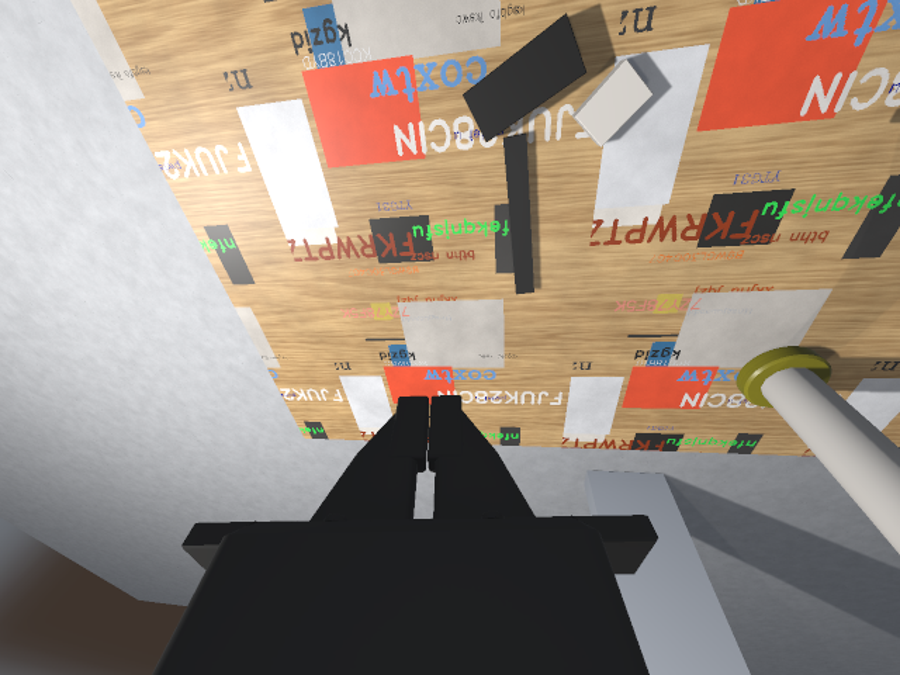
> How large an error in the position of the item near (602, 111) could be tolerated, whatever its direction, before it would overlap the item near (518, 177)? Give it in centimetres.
about 4.1 cm
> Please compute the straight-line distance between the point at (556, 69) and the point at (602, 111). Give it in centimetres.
about 5.4 cm
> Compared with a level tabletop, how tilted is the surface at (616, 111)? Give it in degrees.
about 0°
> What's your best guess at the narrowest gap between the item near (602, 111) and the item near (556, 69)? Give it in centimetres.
about 1.8 cm
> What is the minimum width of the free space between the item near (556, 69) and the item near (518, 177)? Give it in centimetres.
about 0.6 cm
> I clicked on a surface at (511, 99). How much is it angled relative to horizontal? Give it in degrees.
about 0°
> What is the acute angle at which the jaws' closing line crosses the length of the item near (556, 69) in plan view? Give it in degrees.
about 31°
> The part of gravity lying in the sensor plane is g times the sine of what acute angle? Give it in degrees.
about 36°
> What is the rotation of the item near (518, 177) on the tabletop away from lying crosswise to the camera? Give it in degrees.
about 79°
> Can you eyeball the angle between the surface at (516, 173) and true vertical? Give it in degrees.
about 90°
